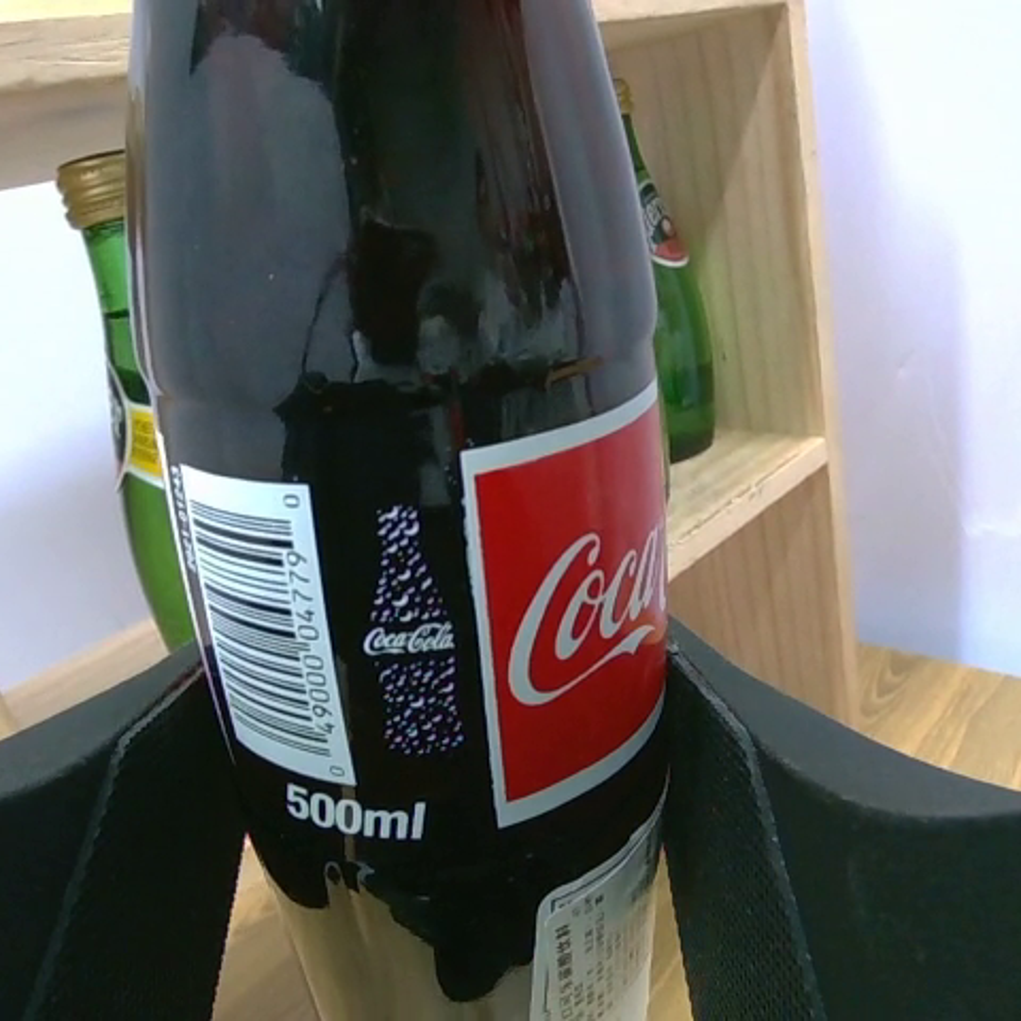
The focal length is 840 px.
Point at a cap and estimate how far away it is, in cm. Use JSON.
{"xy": [90, 181], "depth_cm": 21.2}
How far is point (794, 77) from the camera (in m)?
0.36
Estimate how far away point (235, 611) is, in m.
0.09
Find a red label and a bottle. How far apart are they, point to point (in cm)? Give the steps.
Red label: at (566, 500), depth ≈ 9.0 cm
Bottle: at (392, 292), depth ≈ 7.8 cm
Gap in the image plane ≈ 2.6 cm
Depth gap = 9.0 - 7.8 = 1.2 cm
Total distance = √(gap in the image plane² + depth gap²) = √(2.6² + 1.2²) = 2.9 cm
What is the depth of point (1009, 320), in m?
0.51
